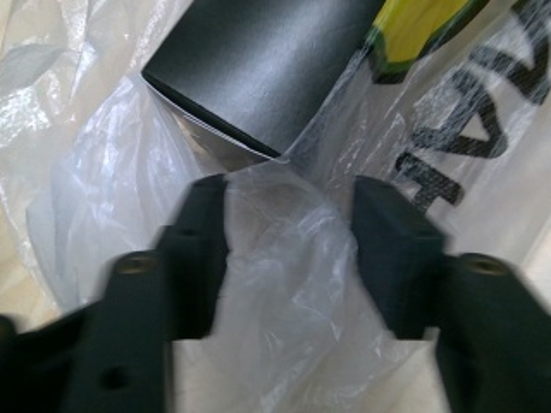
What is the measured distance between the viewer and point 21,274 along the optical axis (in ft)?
0.502

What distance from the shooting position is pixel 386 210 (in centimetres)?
8.6

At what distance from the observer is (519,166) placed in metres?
0.133

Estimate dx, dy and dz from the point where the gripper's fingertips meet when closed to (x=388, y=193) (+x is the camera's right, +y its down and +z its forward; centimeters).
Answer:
(2.2, -0.5, -1.7)

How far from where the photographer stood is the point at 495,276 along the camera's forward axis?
71mm

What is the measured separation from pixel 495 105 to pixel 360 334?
0.308 ft

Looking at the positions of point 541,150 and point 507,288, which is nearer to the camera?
point 507,288

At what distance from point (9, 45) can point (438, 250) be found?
21.3cm

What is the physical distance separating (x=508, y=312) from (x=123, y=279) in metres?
0.067

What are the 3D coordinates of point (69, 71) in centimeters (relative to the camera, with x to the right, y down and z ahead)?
(-9.5, -6.2, 16.8)

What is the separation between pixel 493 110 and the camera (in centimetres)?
13.5

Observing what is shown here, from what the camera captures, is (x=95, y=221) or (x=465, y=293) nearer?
(x=465, y=293)

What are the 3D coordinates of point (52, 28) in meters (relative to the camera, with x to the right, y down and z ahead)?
(-0.109, -0.087, 0.177)

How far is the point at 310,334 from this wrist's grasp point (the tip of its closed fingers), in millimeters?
38

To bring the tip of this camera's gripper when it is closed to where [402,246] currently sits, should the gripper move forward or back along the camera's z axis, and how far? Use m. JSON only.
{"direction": "back", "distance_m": 0.036}

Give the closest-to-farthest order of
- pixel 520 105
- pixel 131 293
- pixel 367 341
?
pixel 131 293
pixel 367 341
pixel 520 105

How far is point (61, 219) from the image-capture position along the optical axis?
0.146 metres

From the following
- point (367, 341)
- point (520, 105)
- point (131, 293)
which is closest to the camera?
point (131, 293)

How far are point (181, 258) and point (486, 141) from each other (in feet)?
0.379

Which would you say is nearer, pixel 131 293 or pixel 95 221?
pixel 131 293

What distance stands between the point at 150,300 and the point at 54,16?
183 mm

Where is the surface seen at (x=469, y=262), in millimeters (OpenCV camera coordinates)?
(38, 11, 75)

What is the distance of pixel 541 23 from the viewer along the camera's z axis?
0.134m

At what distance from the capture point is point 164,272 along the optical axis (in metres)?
0.072

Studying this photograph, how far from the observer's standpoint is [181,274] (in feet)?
0.253

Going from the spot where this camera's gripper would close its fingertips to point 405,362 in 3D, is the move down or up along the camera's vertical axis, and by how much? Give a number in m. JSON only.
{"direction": "down", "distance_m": 0.050}
